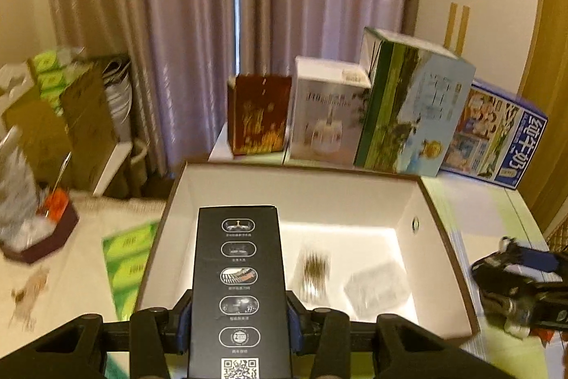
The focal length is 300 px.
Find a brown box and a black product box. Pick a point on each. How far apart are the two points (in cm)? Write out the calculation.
Brown box: pixel (258, 100), depth: about 51.5 cm
Black product box: pixel (240, 325), depth: about 11.8 cm
Difference across the image: about 26.1 cm
Depth difference = 51.5 - 11.8 = 39.7 cm
Total distance = sqrt(difference across the image^2 + depth difference^2) = sqrt(26.1^2 + 39.7^2) = 47.5 cm
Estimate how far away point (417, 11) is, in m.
0.944
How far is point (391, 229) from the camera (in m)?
0.459
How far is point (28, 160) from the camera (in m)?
0.860
